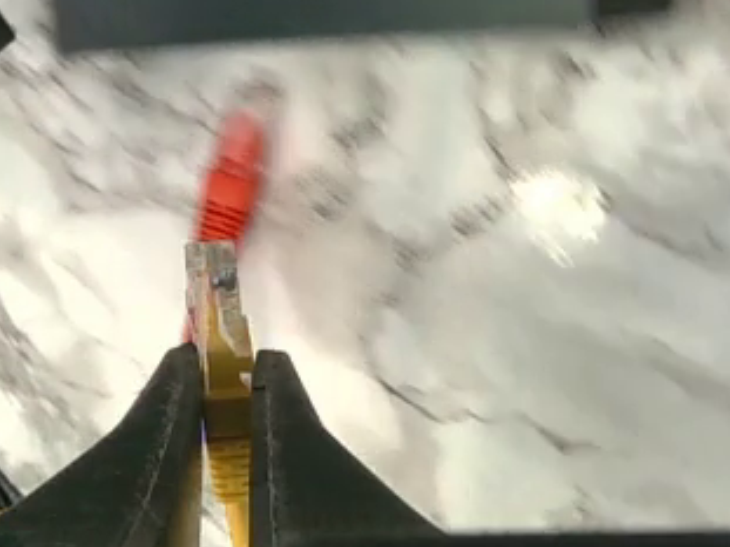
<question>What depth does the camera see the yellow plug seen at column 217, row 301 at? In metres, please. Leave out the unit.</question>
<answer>0.159</answer>
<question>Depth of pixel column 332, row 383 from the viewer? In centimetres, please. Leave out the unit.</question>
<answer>22.7</answer>
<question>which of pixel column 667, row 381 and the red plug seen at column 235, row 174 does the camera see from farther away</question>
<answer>red plug seen at column 235, row 174</answer>
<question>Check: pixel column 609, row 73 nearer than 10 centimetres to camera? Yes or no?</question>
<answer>no</answer>
